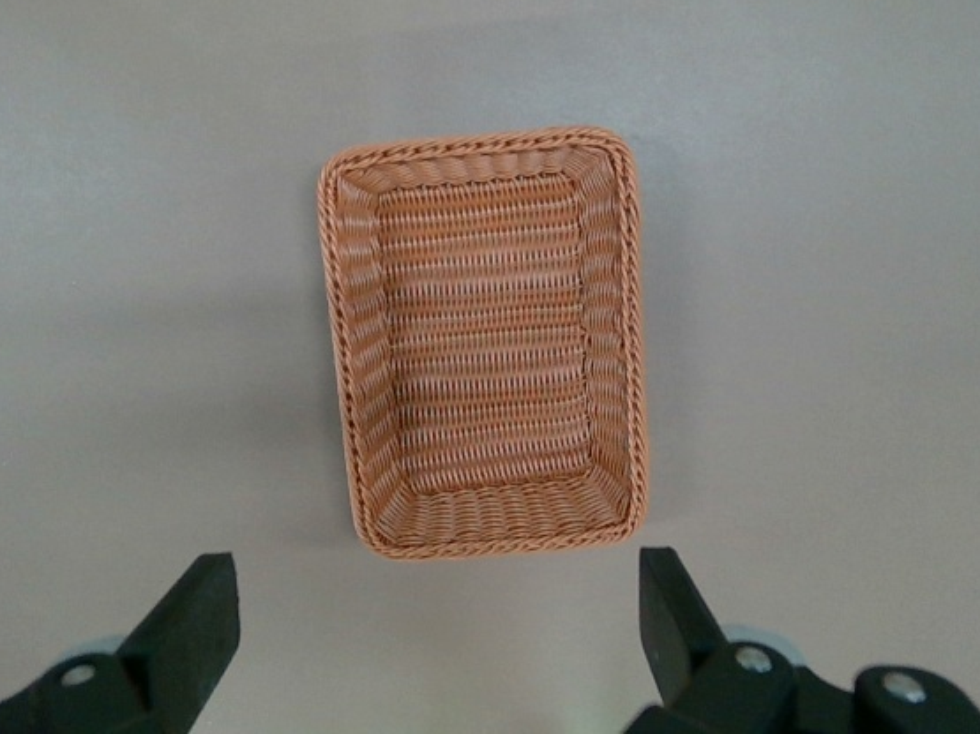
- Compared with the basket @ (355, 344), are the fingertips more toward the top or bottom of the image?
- bottom
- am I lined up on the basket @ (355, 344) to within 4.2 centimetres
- no
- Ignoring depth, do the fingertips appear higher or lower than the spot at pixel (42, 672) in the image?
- higher
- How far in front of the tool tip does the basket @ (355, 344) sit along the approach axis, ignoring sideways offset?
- roughly 0.394 metres
